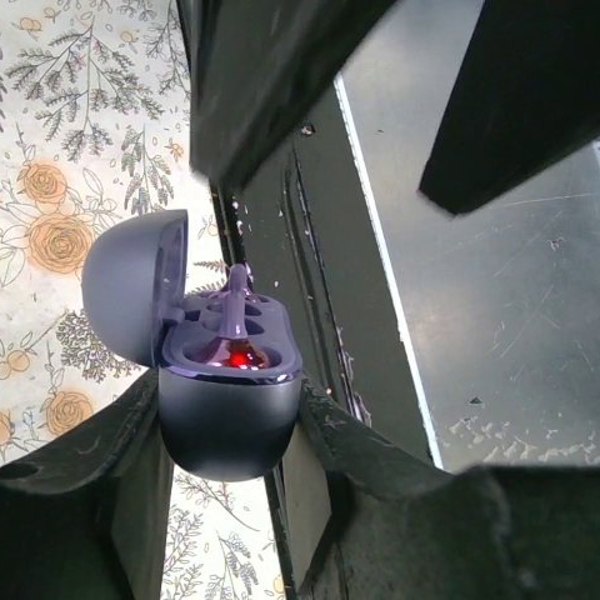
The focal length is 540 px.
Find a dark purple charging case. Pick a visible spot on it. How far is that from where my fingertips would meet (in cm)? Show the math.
Where the fingertips would meet: pixel (228, 373), depth ~ 14.9 cm
Dark purple charging case: pixel (228, 405), depth ~ 9.3 cm
Ahead = object depth - fingertip depth = 9.3 - 14.9 = -5.6 cm
Right of the fingertips ~ 0.1 cm
Down from the fingertips ~ -0.2 cm
Distance = sqrt(ahead**2 + right**2 + down**2) = sqrt((-5.6)**2 + 0.1**2 + (-0.2)**2) = 5.6 cm
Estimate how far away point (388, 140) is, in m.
0.471
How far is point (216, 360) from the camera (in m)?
0.094
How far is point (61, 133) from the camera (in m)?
0.356
